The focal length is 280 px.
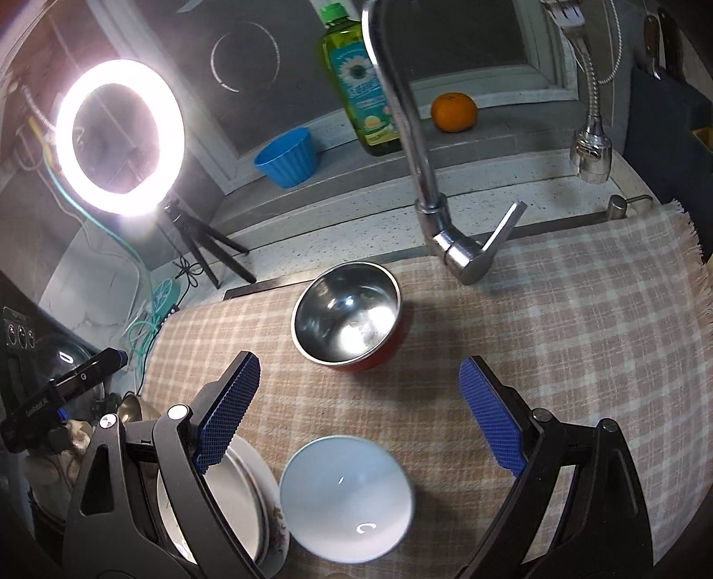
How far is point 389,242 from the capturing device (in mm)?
405

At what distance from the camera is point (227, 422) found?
7.8cm

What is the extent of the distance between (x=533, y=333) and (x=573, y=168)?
0.600ft

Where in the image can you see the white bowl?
(346, 497)

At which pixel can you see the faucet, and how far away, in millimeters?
[446,241], 272 millimeters

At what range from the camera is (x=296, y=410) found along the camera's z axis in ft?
0.89

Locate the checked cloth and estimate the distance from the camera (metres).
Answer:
(557, 339), 0.205 metres

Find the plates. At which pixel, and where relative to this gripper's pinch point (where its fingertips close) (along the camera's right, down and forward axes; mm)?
[250,503], offset (-100, 167, 51)

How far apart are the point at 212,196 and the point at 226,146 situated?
11.9 cm

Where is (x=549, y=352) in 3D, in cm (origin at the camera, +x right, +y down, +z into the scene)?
(17.7, 6.4, 20.3)

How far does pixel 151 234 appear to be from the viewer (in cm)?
54.2

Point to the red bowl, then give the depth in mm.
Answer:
(350,325), 286 mm

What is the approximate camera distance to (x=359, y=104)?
32.2 cm

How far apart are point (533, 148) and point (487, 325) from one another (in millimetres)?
293

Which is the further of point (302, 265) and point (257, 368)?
point (302, 265)

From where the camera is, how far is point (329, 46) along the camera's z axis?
0.833 ft

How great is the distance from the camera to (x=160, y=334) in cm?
46.7

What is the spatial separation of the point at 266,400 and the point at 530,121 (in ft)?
1.81

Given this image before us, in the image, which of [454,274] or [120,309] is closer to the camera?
[454,274]

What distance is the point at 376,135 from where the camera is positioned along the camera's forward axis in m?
0.36

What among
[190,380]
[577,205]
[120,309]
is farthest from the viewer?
[120,309]

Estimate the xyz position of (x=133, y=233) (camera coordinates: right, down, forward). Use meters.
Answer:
(-0.584, -0.131, 0.539)
